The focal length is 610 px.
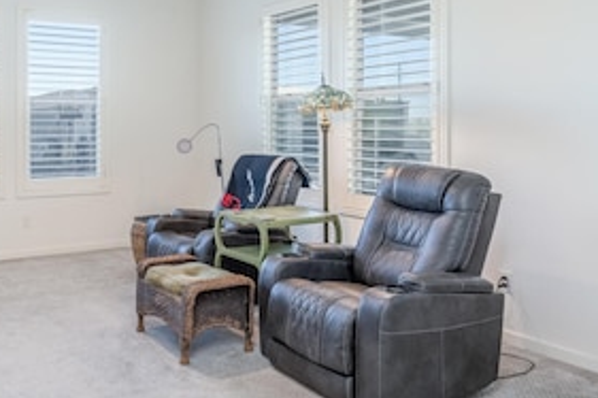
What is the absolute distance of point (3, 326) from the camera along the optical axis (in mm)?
3624

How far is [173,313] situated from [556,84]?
8.09ft

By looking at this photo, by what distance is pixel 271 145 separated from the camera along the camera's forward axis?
18.9 feet

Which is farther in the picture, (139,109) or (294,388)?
(139,109)

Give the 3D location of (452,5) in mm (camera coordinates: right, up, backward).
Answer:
(953, 1264, -4105)

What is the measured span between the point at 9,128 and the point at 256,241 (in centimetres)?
275

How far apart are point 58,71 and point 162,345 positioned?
3.31 m

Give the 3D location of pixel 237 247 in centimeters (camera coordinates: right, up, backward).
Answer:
(-44, -33, -419)

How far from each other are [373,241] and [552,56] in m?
1.43

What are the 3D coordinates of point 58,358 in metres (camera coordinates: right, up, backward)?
(-1.31, -0.87, -3.20)

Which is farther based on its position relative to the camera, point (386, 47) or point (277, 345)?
point (386, 47)

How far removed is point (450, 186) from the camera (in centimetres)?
326

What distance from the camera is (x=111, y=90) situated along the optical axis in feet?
19.4

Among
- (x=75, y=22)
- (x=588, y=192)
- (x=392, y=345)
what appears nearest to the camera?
(x=392, y=345)

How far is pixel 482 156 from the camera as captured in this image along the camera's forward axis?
13.3ft

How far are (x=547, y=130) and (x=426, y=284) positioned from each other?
1.41 m

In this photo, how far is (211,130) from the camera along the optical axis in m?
6.45

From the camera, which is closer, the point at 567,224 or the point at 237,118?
the point at 567,224

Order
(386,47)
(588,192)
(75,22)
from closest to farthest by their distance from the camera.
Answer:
(588,192) → (386,47) → (75,22)

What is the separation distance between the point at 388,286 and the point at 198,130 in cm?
380

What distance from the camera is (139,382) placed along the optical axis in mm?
3012

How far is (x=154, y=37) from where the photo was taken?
619cm

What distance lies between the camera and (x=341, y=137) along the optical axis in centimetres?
494
